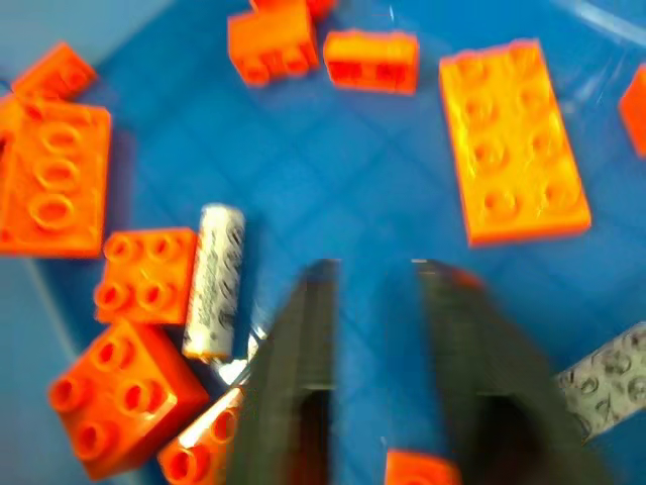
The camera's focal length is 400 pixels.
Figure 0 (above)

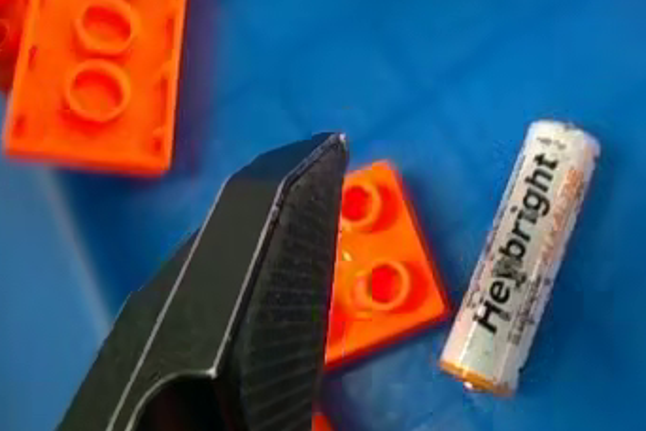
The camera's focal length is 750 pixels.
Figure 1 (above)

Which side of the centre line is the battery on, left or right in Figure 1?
right
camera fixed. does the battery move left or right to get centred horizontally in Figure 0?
right
